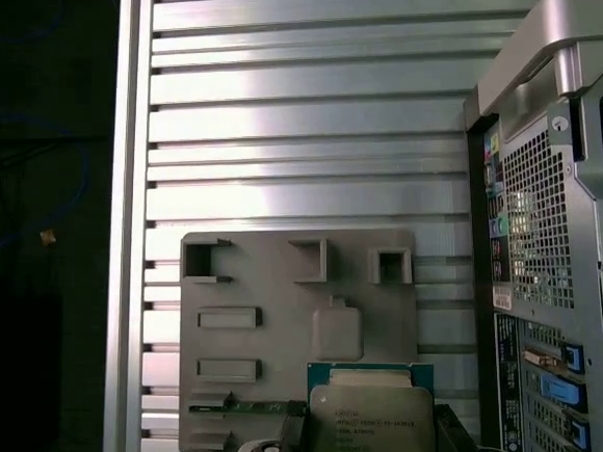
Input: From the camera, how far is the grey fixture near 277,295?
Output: 376mm
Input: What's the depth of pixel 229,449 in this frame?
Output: 369mm
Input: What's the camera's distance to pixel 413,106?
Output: 384mm
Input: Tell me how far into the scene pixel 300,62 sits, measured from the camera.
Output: 398mm
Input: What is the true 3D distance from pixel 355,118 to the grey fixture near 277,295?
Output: 180mm
